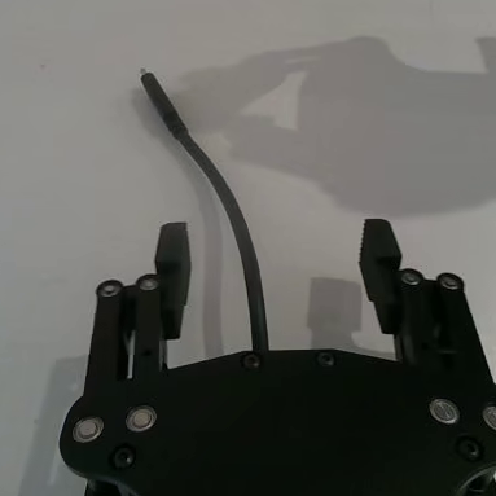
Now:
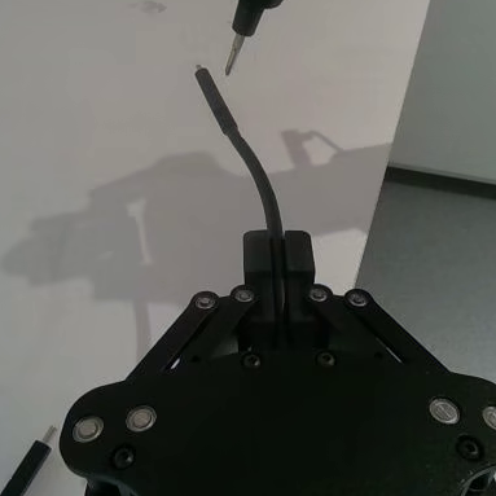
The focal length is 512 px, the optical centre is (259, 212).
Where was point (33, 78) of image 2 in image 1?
[138, 28]
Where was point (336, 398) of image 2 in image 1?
on the gripper
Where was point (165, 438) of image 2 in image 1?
on the gripper
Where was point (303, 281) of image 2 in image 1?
on the gripper
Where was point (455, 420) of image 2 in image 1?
on the gripper
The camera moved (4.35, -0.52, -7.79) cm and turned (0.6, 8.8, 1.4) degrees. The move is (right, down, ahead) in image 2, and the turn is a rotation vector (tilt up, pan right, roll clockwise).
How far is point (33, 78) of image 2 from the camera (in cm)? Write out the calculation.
Same point in image 1: (138, 28)
Lens distortion: small
Corrected for the turn = (138, 28) rotated by (-0.6, -8.8, -1.4) degrees = (47, 29)
Parallax in y = 29 − 78 = -49 px
Pixels from centre = 29 − 212 = -183 px
Depth = (focal length × move down − pixels from centre × move ahead) ÷ parallax = (512 × (-0.52) − (-183) × (-7.79)) ÷ (-49) = (-266.24 − 1425.57) ÷ (-49) = -1691.81 ÷ (-49) = 34.5 cm
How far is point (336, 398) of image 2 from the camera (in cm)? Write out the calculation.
Same point in image 1: it moves with the camera, so can't triangulate
Depth by eye ≈ 10.5 cm
